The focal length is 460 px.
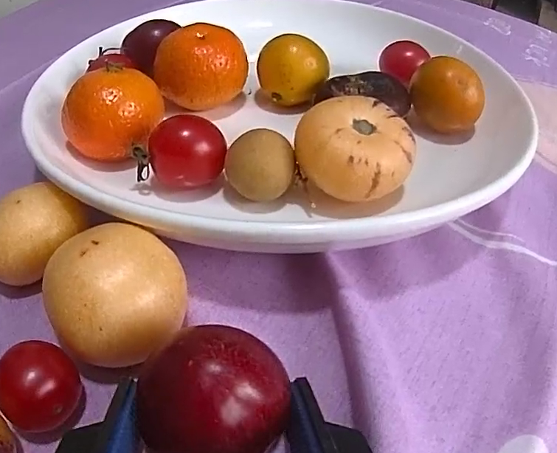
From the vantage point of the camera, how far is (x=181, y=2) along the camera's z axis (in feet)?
1.45

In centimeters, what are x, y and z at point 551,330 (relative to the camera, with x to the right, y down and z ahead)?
(10.7, 3.6, 14.9)

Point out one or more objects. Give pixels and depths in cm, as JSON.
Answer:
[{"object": "red plum", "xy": [213, 400], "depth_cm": 9.7}, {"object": "white plate", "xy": [477, 193], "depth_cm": 14.1}]

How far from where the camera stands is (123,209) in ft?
0.44

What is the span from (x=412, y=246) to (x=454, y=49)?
155 mm

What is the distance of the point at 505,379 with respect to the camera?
0.442 feet

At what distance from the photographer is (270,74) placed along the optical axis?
0.22 meters

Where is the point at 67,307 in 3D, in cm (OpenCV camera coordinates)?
(-5.9, 2.2, 11.7)

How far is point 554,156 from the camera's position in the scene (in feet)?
0.78

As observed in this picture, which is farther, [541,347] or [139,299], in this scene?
[541,347]

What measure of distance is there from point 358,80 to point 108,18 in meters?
0.32

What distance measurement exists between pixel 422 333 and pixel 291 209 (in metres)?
0.07

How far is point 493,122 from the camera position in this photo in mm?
210

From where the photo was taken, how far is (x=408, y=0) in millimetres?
458

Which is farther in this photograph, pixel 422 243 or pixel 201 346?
pixel 422 243

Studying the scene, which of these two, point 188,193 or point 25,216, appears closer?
point 25,216

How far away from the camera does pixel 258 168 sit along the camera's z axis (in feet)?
0.54

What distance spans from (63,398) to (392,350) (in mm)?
101
